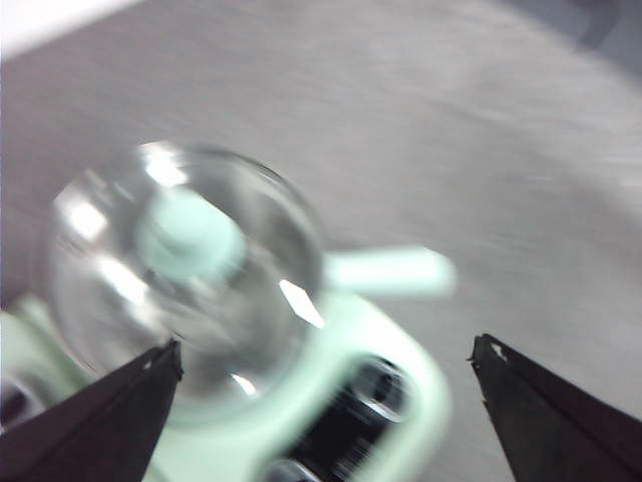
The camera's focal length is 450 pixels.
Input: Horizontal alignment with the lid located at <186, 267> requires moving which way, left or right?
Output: Left.
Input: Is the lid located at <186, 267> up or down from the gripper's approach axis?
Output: Down.
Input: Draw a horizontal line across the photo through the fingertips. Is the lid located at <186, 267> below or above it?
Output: Above.
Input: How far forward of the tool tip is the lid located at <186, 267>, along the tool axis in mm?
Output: 109 mm.
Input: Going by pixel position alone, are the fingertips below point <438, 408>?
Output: No.
